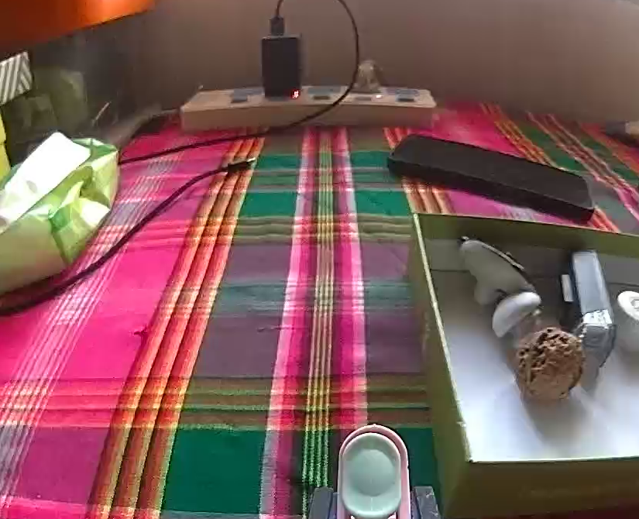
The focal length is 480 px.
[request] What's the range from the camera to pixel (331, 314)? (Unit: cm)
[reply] 22.7 cm
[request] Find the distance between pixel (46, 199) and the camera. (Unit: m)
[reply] 0.264 m
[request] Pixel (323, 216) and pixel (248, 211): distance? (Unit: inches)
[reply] 2.0 in
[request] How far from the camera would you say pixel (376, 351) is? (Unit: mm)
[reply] 205 mm
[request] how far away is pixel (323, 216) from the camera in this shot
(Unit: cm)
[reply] 30.5 cm
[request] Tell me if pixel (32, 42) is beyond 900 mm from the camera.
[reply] no
